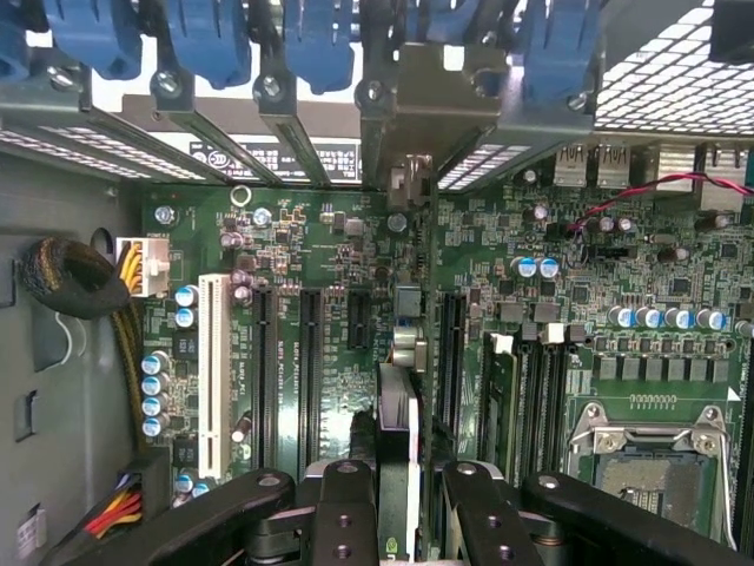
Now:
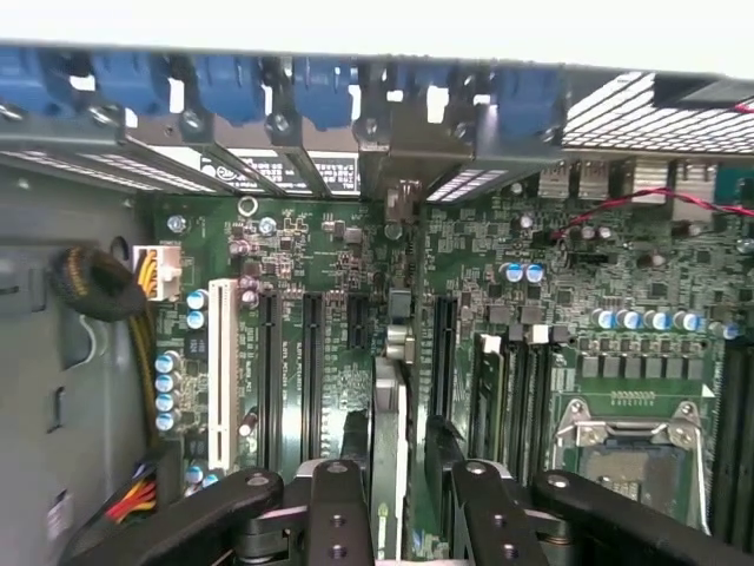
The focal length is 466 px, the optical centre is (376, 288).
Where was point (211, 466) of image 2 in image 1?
[201, 474]
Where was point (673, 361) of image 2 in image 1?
[696, 362]
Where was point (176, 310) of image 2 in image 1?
[164, 308]
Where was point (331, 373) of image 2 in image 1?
[331, 375]
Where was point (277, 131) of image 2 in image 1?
[266, 96]
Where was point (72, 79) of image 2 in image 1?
[27, 34]
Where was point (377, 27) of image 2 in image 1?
out of view
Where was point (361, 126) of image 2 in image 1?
[363, 91]
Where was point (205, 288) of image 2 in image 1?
[195, 283]
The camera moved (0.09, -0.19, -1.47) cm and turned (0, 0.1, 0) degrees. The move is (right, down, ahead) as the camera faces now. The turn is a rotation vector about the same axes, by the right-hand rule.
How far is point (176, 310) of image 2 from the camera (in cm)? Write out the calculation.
Match in image 1: (164, 308)
Lens distortion: small
Corrected for the turn = (164, 308) rotated by (0, -0.1, 0) degrees = (163, 308)
Parallax in x = 163 - 176 = -13 px
Pixels from centre = 163 - 376 = -213 px
Depth = (focal length · move right - pixels from centre · move ahead) / parallax = (466 · 0.09 - (-213) · (-1.47)) / (-13) = (41.94 - 313.11) / (-13) = -271.17 / (-13) = 20.9 cm
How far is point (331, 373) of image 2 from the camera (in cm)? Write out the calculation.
Match in image 1: (331, 375)
Lens distortion: small
Corrected for the turn = (331, 375) rotated by (0, -0.1, 0) degrees = (330, 375)
Parallax in y = 375 - 373 = 2 px, too small to triangulate
Depth ≈ 22.1 cm
